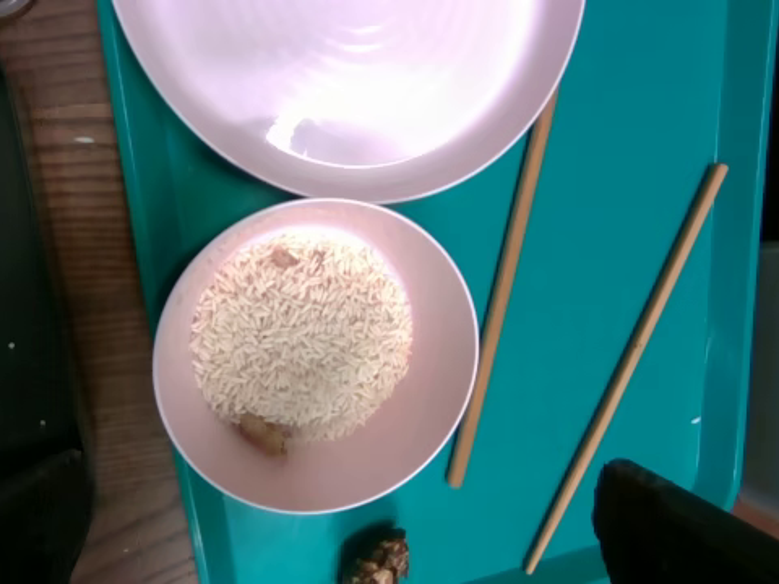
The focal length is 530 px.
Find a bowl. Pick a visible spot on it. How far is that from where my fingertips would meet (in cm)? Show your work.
Where the fingertips would meet: at (340, 480), depth ≈ 9.5 cm
Bowl: at (331, 476), depth ≈ 21.6 cm
Forward = object depth - fingertip depth = 21.6 - 9.5 = 12.1 cm
Right of the fingertips ≈ -0.5 cm
Down from the fingertips ≈ 4.1 cm
Distance = √(forward² + right² + down²) = √(12.1² + (-0.5)² + 4.1²) = 12.8 cm
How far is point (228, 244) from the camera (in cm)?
18.4
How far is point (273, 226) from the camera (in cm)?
19.9
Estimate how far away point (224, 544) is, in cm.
24.3
